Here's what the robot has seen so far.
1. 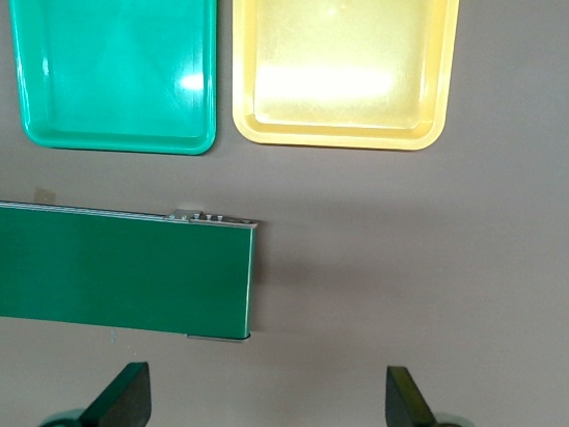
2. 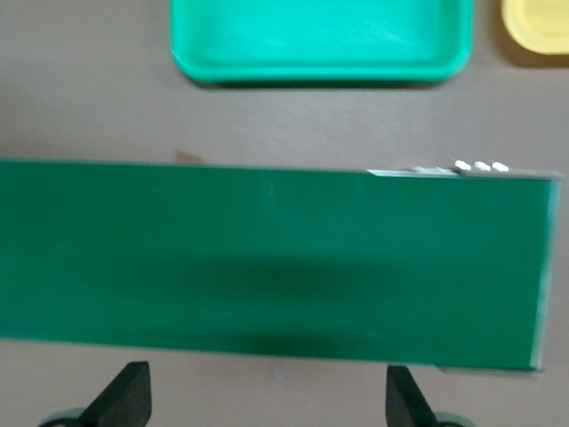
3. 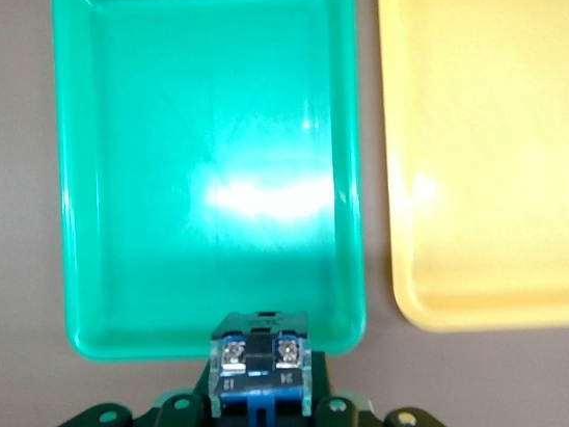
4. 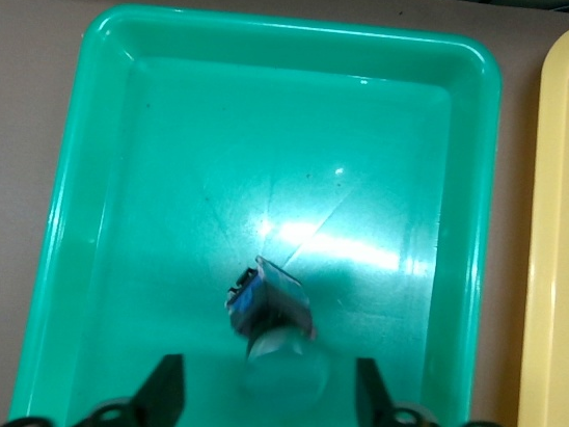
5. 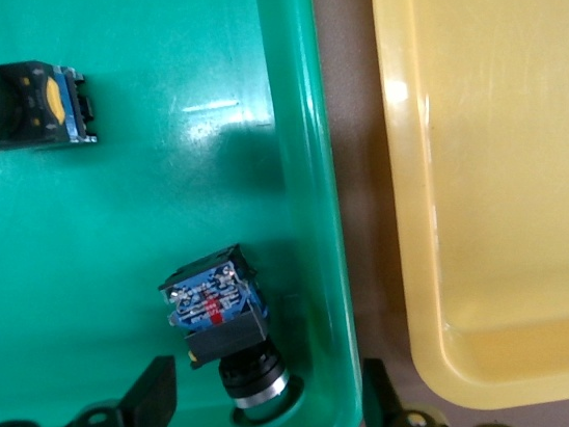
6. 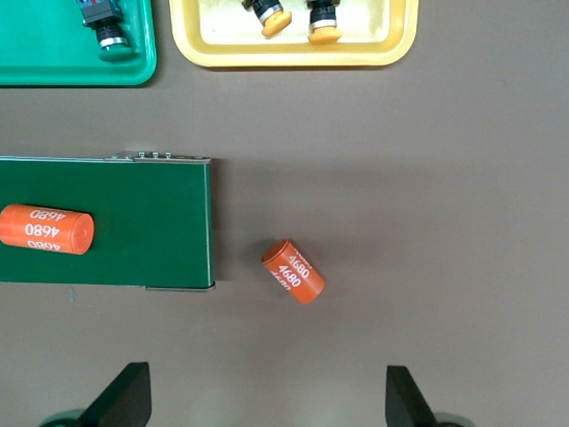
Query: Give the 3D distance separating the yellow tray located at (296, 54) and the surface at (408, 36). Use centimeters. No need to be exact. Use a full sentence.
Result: Measured point to point, the yellow tray located at (296, 54) and the surface at (408, 36) are 12cm apart.
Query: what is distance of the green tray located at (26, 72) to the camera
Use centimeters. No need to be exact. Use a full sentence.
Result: The camera is separated from the green tray located at (26, 72) by 48cm.
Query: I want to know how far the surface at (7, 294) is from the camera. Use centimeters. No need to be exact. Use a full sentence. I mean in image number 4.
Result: The distance between the camera and the surface at (7, 294) comes out to 26cm.
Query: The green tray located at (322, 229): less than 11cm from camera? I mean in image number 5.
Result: No
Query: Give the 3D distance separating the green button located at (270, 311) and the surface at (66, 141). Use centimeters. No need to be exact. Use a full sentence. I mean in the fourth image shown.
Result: The real-world distance between the green button located at (270, 311) and the surface at (66, 141) is approximately 16cm.
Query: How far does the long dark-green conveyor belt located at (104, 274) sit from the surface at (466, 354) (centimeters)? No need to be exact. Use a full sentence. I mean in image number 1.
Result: The surface at (466, 354) and the long dark-green conveyor belt located at (104, 274) sit about 52cm from each other.
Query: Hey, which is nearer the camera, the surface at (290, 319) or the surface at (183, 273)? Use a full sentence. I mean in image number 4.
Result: Weighing the surface at (290, 319) against the surface at (183, 273) for camera distance, the nearer is the surface at (290, 319).
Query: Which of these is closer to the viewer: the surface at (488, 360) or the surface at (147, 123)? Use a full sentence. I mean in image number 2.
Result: Depth-wise, of the surface at (488, 360) and the surface at (147, 123), the nearer is the surface at (488, 360).
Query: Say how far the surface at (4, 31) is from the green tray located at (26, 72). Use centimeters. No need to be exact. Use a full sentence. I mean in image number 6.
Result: Going straight from the surface at (4, 31) to the green tray located at (26, 72) covers 5cm.
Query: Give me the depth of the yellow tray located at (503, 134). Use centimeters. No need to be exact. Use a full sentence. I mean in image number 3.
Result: Measured from the camera, the yellow tray located at (503, 134) is 35cm away.
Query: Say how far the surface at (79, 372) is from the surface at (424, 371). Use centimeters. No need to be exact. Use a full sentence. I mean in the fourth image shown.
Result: A straight line from the surface at (79, 372) to the surface at (424, 371) would be 21cm long.
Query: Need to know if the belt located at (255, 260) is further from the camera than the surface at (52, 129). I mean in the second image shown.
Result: No
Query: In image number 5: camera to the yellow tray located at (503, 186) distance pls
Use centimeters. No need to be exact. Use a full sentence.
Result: The yellow tray located at (503, 186) is at a depth of 18cm.
